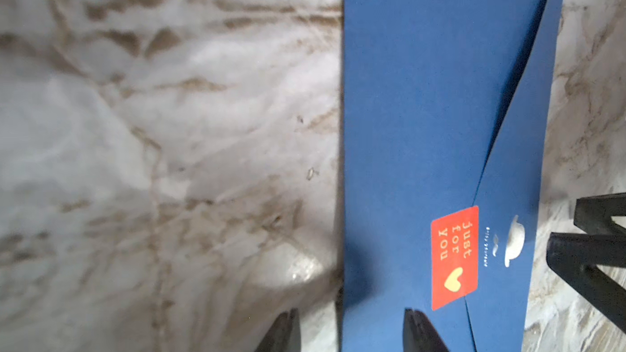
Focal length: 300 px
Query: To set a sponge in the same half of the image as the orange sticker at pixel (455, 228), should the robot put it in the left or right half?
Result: right
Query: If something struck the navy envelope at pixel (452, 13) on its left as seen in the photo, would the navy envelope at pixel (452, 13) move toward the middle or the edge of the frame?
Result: the edge
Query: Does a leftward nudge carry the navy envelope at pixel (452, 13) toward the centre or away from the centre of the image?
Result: toward the centre
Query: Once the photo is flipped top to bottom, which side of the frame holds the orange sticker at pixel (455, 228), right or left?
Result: right
